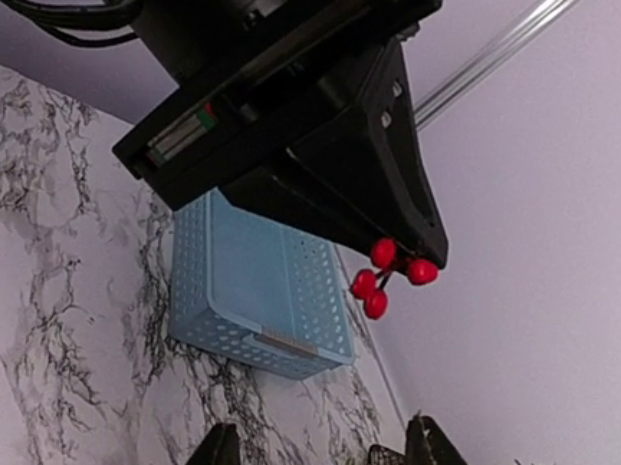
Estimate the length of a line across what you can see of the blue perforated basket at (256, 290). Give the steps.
True span ≈ 22.5 cm
Opposite edges: (171, 257), (348, 321)
Span in the image = √((348 − 171)² + (321 − 257)²) = 188 px
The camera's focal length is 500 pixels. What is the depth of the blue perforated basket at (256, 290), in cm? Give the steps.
Depth = focal length × true span ÷ span in the image = 500 × 22.5 ÷ 188 = 59.8 cm
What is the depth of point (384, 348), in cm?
78.4
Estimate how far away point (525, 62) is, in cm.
77.6
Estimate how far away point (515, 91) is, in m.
0.77
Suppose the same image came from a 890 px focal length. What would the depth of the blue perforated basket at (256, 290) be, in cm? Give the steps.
Depth = focal length × true span ÷ span in the image = 890 × 22.5 ÷ 188 = 106.5 cm
